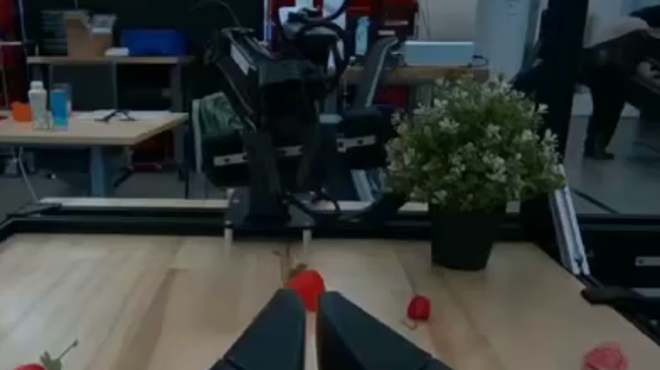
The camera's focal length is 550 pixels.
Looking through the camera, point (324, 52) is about 61.5 centimeters away.
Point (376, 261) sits 68.3 centimeters from the camera.
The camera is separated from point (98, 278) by 58.6 centimeters.
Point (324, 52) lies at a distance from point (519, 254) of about 36.0 centimeters.
